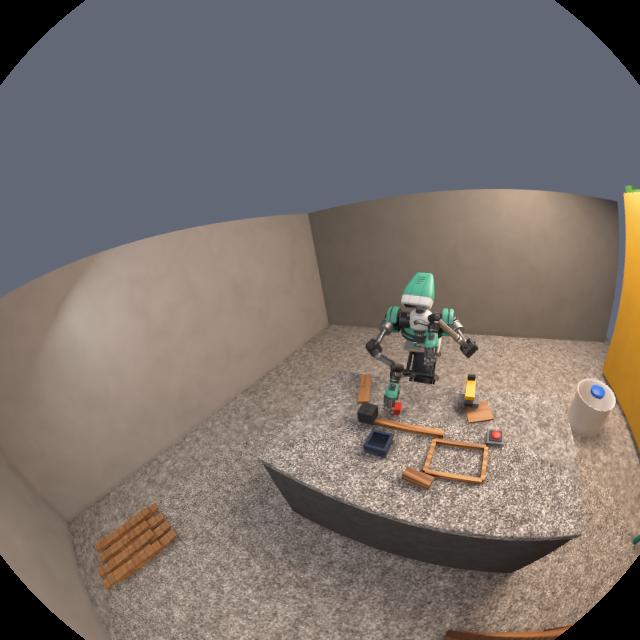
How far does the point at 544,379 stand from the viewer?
75.81 inches

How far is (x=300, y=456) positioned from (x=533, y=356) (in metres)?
3.328

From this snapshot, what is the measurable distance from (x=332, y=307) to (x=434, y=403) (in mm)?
3524

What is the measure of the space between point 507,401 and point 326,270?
148.78 inches

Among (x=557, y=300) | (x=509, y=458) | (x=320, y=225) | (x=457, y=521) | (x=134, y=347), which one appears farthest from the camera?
(x=320, y=225)

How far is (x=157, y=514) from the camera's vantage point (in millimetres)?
1292

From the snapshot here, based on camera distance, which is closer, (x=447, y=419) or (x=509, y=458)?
(x=509, y=458)

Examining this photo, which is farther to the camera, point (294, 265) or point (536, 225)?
point (294, 265)

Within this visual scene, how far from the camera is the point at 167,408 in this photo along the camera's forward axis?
2195 millimetres

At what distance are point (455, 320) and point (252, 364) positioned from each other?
271.0 centimetres

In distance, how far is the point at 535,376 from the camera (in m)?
2.036

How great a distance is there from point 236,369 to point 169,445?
1368mm

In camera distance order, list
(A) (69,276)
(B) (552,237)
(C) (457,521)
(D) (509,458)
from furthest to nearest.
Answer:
(B) (552,237) > (A) (69,276) > (D) (509,458) > (C) (457,521)

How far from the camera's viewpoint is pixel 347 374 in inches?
70.10

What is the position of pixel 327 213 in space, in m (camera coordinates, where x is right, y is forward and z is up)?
(0.132, 3.937, 1.881)

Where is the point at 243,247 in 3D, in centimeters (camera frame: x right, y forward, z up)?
(-103.8, 303.0, 98.3)

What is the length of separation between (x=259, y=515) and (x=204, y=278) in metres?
2.516

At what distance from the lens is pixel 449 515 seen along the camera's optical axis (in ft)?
2.071

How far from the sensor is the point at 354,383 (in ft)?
5.437

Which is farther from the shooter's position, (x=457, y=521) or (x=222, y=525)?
(x=222, y=525)

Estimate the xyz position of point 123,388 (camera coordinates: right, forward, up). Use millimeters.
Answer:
(-1990, 1776, -694)

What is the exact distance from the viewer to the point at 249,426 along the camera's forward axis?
2445 millimetres

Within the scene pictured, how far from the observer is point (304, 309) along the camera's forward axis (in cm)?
422.7
